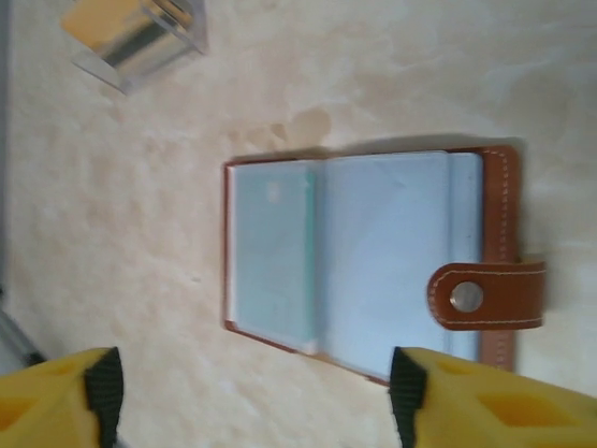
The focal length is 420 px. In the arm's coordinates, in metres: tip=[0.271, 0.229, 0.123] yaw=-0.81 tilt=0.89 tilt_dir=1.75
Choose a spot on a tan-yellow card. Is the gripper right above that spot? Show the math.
Tan-yellow card: pixel (108, 12)
Spot straight below the gripper: (453, 293)
Offset right in the image: about -0.202 m
Offset up in the image: about 0.166 m
Image right, in the arm's axes = (cos(yaw), sin(yaw)) = (cos(-0.81), sin(-0.81)) = (0.689, -0.724)
Image up, in the arm's axes = (-sin(yaw), cos(yaw)) = (0.724, 0.689)
Move = offset right * image right + offset up * image up = -0.202 * (0.689, -0.724) + 0.166 * (0.724, 0.689) = (-0.019, 0.261) m
New position = tip + move = (0.271, 0.229) + (-0.019, 0.261) = (0.252, 0.490) m
Length of the move = sqrt((-0.019)^2 + 0.261^2) = 0.262 m
Lined up (within 0.02 m)? 0.262 >= 0.02, so no
